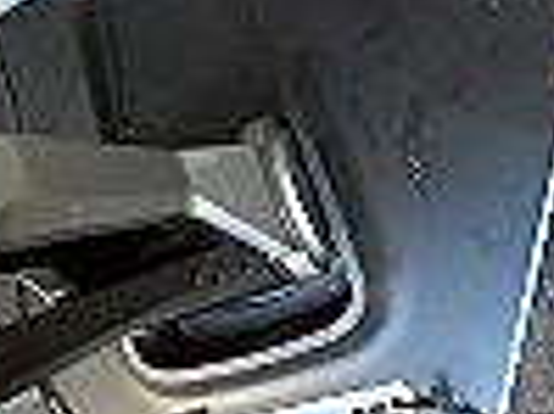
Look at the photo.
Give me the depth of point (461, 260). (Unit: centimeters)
37cm
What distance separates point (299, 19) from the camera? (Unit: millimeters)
420mm
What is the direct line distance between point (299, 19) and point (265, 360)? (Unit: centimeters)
29cm
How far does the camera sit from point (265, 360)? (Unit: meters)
0.39m
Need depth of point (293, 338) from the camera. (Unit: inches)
15in
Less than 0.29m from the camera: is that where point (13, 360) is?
yes
